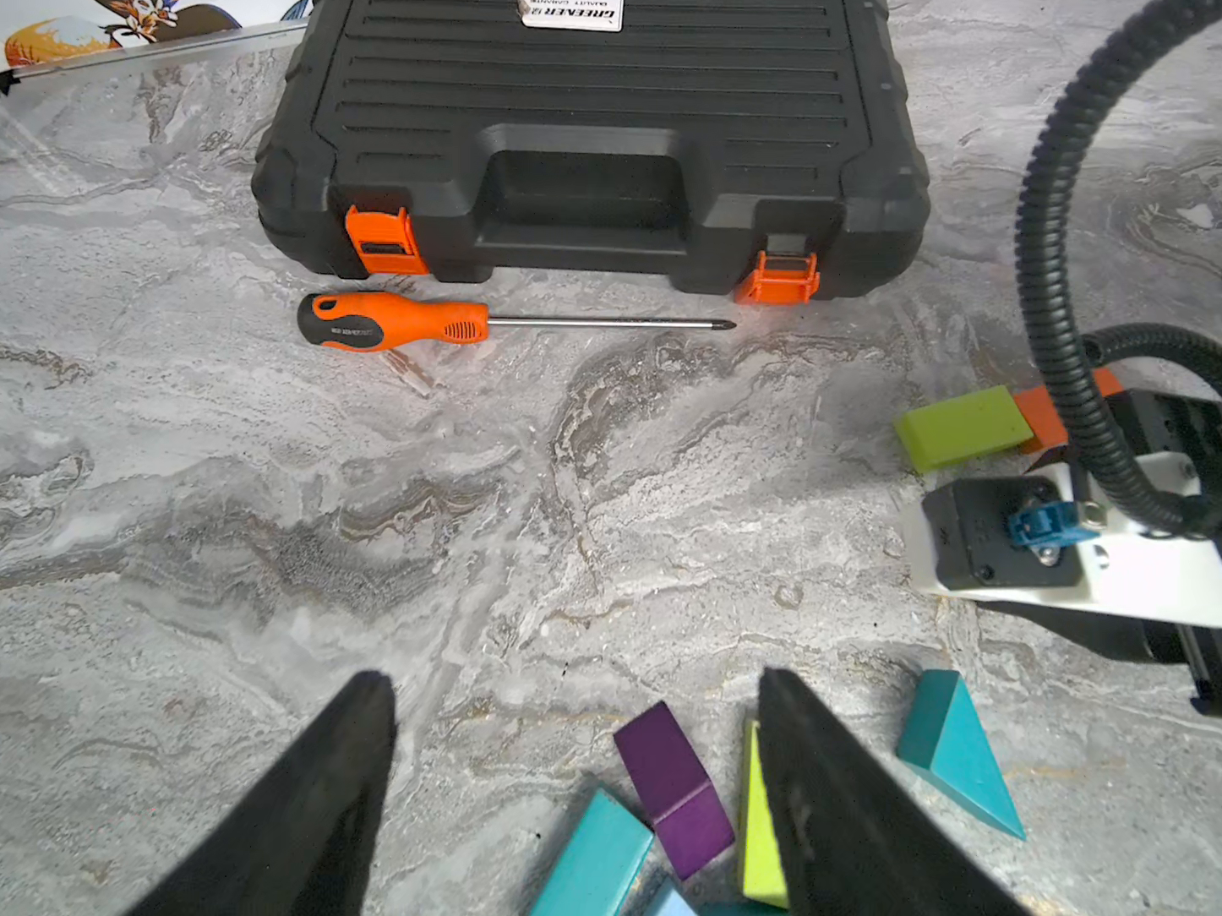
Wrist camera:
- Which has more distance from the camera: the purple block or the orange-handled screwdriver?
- The orange-handled screwdriver, it's more distant.
